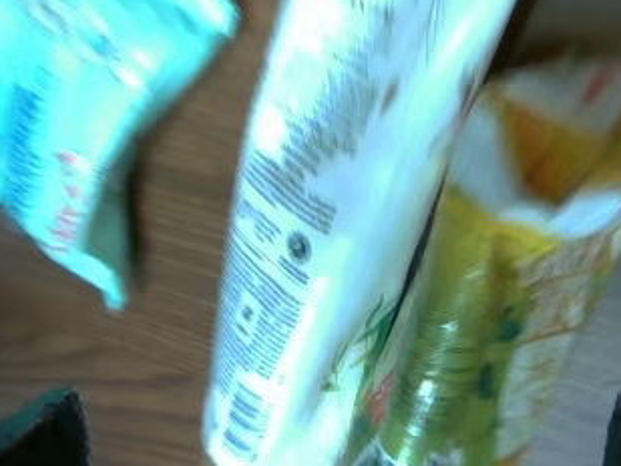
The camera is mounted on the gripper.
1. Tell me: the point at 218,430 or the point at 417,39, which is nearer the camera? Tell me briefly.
Closer: the point at 417,39
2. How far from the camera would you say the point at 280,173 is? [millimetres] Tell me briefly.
Approximately 167mm.
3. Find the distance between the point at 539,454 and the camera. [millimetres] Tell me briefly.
It's about 209mm away.
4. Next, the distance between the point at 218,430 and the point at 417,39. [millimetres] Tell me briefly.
Estimated: 132mm.
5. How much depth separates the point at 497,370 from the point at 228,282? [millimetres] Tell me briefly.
About 39mm.
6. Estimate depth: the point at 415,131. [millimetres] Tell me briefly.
Its depth is about 144mm.
